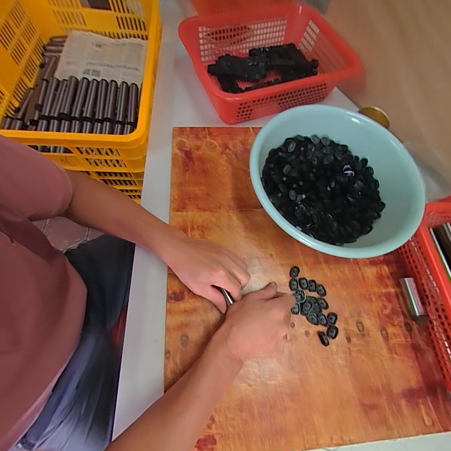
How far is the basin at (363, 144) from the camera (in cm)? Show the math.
Edges: (250, 178), (423, 179)
Actual size ≈ 33.0 cm
Size in the image = √((423 - 250)² + (179 - 178)²) = 173 px
Focal length ≈ 210 px
Depth = focal length × actual size / size in the image = 210 × 33.0 / 173 = 40.1 cm
